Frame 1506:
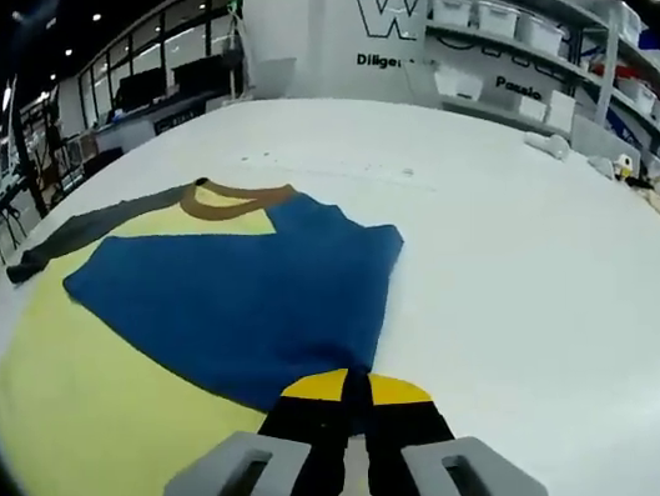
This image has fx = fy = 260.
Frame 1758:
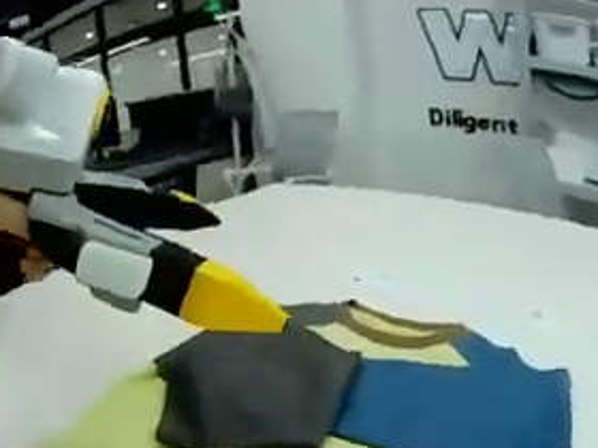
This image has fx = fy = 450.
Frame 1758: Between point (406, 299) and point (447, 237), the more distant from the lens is point (447, 237).
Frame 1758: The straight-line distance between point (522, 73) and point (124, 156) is 2.295 meters.
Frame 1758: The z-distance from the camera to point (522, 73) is 1.765 meters.
